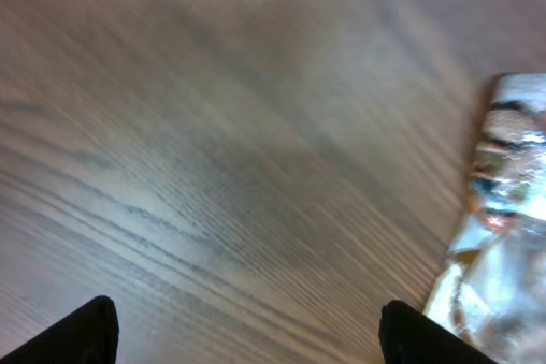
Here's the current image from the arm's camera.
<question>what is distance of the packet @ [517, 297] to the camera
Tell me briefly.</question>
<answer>It's roughly 8.1 inches from the lens.</answer>
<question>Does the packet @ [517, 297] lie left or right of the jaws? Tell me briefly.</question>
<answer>Should be right.</answer>
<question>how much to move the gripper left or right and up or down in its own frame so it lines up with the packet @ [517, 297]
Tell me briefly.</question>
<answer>Shift 6.0 inches to the right and 2.9 inches down.</answer>
